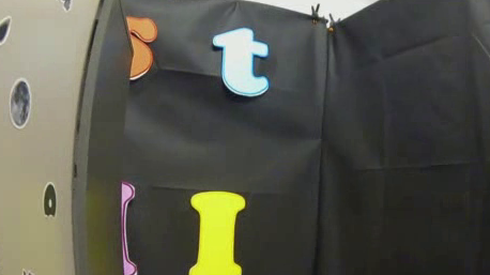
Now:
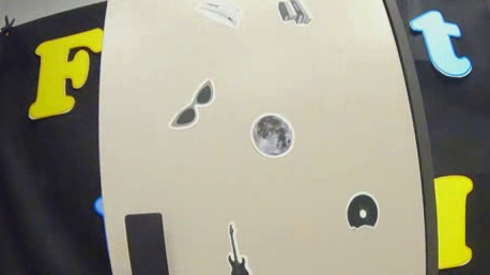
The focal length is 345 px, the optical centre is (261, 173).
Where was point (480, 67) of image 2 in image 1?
[280, 89]
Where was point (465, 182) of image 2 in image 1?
[237, 200]
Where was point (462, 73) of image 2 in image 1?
[255, 92]
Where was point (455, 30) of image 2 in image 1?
[262, 49]
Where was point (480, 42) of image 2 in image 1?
[291, 64]
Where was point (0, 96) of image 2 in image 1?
out of view
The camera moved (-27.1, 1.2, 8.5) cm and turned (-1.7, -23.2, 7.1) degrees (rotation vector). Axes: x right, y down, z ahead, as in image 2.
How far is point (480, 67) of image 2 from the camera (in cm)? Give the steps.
Match in image 1: (280, 89)
Lens distortion: too large to triangulate
Depth ≈ 95.6 cm
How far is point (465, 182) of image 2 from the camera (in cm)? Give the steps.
Match in image 1: (237, 200)
Lens distortion: too large to triangulate
Depth ≈ 95.2 cm
